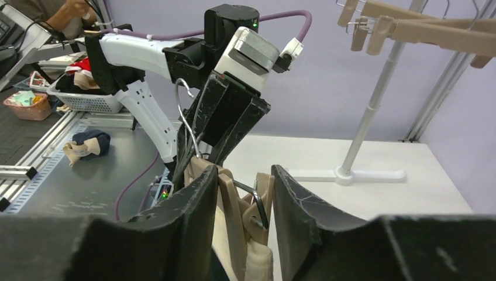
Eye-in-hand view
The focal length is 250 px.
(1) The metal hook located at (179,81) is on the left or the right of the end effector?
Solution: Left.
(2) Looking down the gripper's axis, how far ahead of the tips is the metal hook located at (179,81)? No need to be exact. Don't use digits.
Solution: Two hundred forty-six millimetres.
